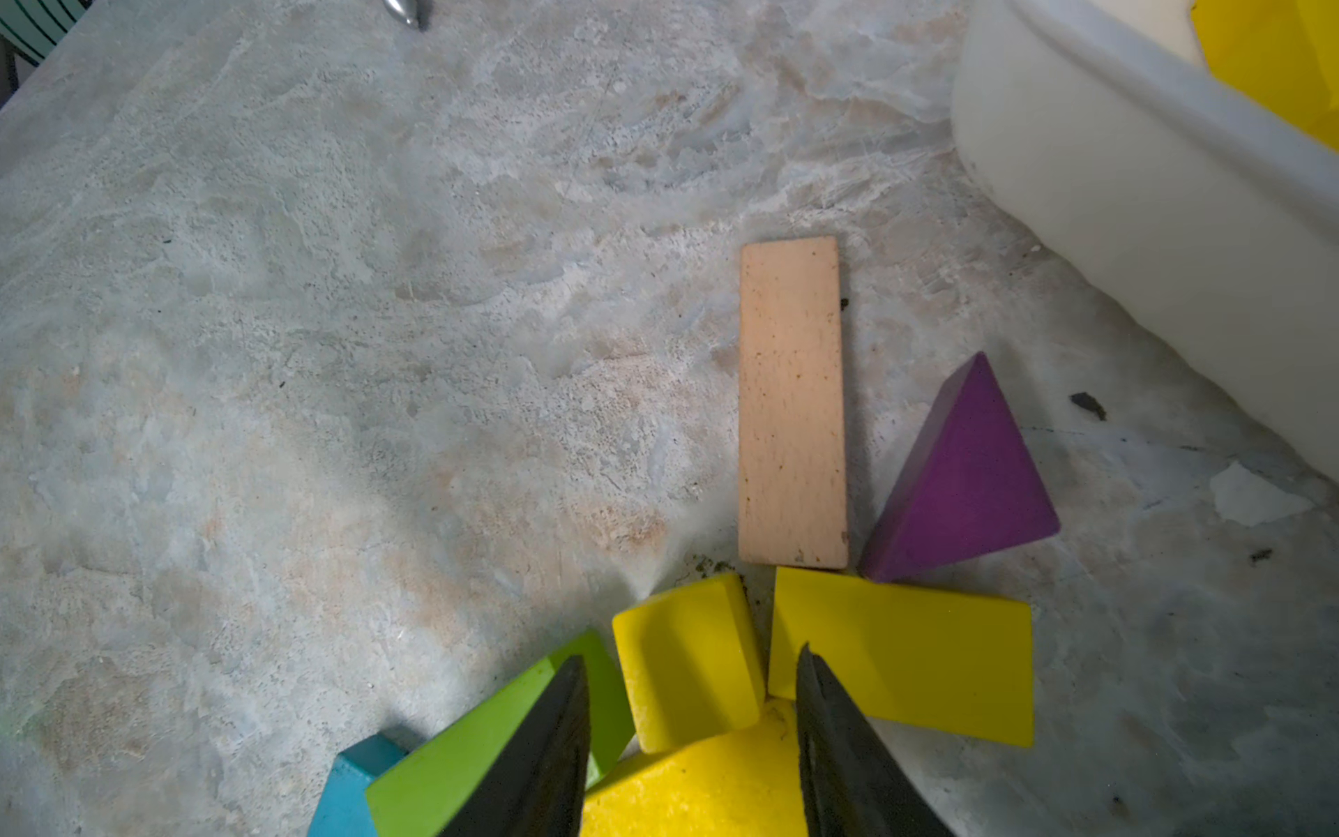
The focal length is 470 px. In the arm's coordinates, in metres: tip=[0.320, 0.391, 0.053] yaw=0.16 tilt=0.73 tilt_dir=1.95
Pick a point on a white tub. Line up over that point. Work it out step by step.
White tub: pixel (1151, 172)
Where the gripper would land: (697, 661)
Gap right in the picture ≈ 0.095 m
Gap up in the picture ≈ 0.092 m
Picture right, in the arm's axes = (cos(yaw), sin(yaw)) = (cos(0.16), sin(0.16)) = (0.987, 0.159)
Picture up, in the arm's axes = (-sin(yaw), cos(yaw)) = (-0.159, 0.987)
Move = gap right × picture right + gap up × picture up = 0.095 × (0.987, 0.159) + 0.092 × (-0.159, 0.987) = (0.079, 0.106) m
New position = tip + move = (0.320, 0.391) + (0.079, 0.106) = (0.399, 0.497) m
Distance to move = √(0.079² + 0.106²) = 0.132 m
Lined up already (within 0.02 m)? 0.132 ≥ 0.02, so no
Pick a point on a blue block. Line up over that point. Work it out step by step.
Blue block: pixel (374, 757)
Where the gripper would land: (697, 661)
Gap right in the picture ≈ -0.105 m
Gap up in the picture ≈ -0.035 m
Picture right, in the arm's axes = (cos(yaw), sin(yaw)) = (cos(0.16), sin(0.16)) = (0.987, 0.159)
Picture up, in the arm's axes = (-sin(yaw), cos(yaw)) = (-0.159, 0.987)
Move = gap right × picture right + gap up × picture up = -0.105 × (0.987, 0.159) + (-0.035) × (-0.159, 0.987) = (-0.098, -0.051) m
New position = tip + move = (0.320, 0.391) + (-0.098, -0.051) = (0.222, 0.340) m
Distance to move = √((-0.098)² + (-0.051)²) = 0.110 m
Lined up already (within 0.02 m)? 0.110 ≥ 0.02, so no
